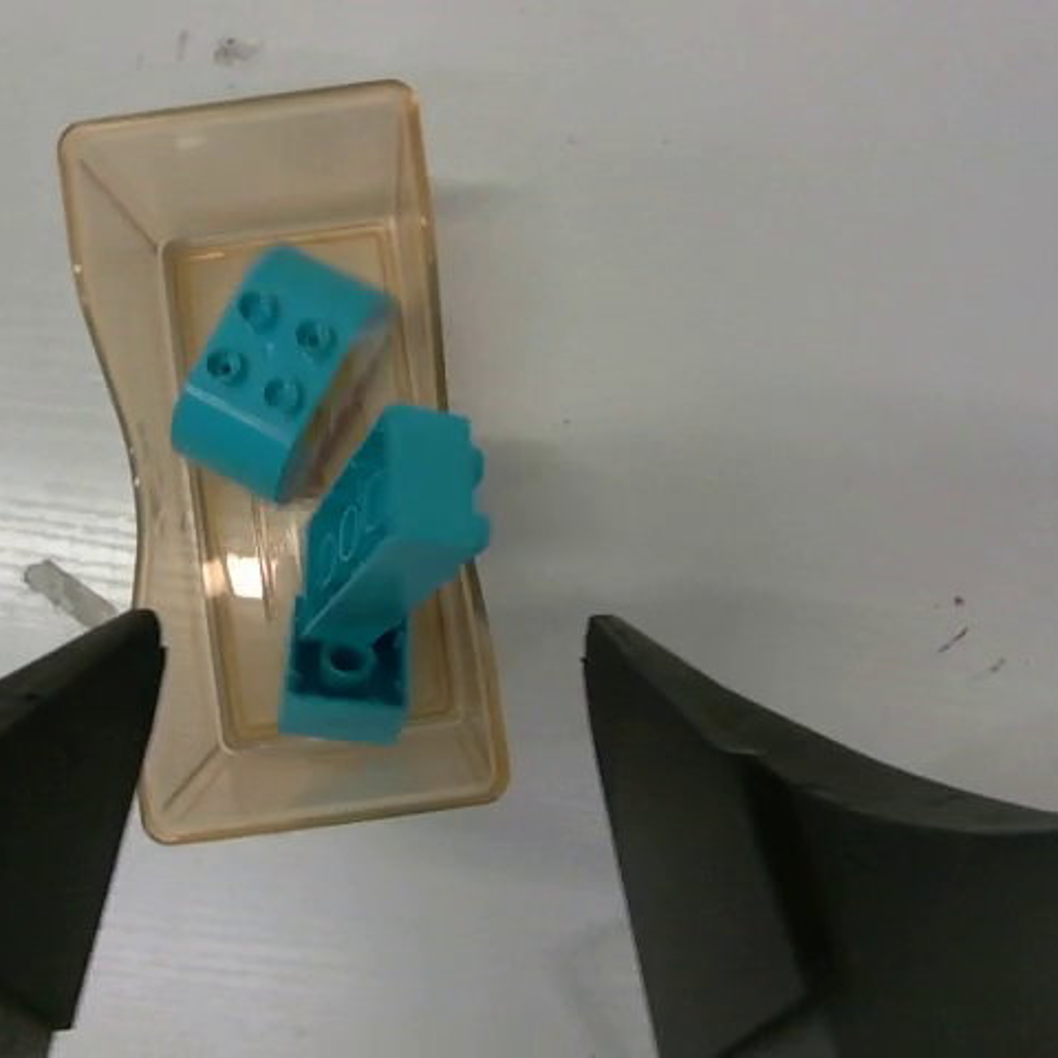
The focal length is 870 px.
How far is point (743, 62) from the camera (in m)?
0.25
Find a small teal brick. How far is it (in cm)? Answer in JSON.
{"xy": [247, 408], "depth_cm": 19.6}
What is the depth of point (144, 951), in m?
0.25
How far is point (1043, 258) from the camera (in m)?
0.25
